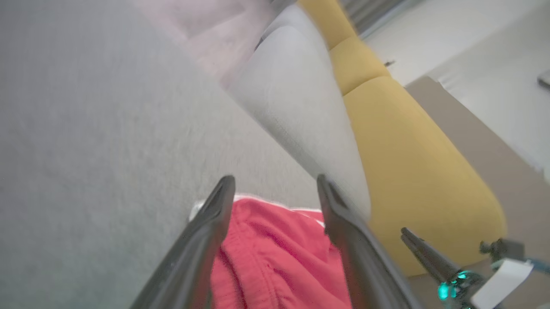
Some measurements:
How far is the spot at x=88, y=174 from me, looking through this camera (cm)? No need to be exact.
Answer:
It's about 12 centimetres away.
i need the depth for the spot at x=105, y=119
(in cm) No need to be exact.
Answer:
I'd say 14 centimetres.
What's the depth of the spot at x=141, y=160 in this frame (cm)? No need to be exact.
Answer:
15 centimetres.
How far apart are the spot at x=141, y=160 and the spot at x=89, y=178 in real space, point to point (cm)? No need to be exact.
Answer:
It comes to 4 centimetres.
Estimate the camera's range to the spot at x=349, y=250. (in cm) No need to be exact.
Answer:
Roughly 7 centimetres from the viewpoint.
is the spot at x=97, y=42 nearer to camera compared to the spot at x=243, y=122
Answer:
Yes
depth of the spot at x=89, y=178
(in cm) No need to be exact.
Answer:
Its depth is about 12 centimetres.
